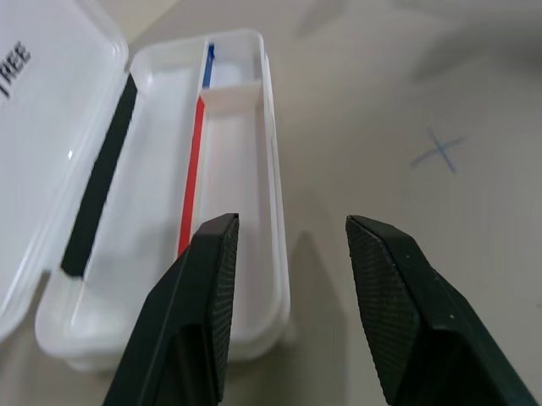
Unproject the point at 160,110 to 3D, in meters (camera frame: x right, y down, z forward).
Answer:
(-0.071, -0.061, 0.213)

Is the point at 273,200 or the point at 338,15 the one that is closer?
the point at 273,200

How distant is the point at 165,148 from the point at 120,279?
0.261ft

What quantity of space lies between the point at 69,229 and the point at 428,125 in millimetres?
194

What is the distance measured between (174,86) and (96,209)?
106 millimetres

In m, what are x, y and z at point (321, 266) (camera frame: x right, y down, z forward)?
(0.021, 0.025, 0.136)

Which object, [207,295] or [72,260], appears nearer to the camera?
[207,295]

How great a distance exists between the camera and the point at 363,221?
0.314ft

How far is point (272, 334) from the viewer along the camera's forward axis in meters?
0.110

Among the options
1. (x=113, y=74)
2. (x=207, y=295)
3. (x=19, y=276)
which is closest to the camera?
(x=207, y=295)

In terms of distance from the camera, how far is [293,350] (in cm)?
11.6

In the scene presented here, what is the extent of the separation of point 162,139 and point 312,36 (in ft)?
0.484

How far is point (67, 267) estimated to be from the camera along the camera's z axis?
0.144m

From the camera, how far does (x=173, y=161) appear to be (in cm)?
18.2

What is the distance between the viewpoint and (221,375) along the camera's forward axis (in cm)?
7.0

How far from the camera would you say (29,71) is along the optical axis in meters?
0.161

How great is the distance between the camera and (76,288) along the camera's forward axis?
143 millimetres

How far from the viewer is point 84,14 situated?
0.204 m

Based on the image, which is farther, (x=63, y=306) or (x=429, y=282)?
(x=63, y=306)

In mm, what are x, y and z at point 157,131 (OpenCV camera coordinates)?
(-69, -44, 201)

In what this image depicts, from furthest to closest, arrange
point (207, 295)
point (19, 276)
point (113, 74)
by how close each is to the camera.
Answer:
1. point (113, 74)
2. point (19, 276)
3. point (207, 295)

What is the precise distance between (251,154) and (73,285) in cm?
10.3

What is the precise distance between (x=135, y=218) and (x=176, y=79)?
0.117 meters
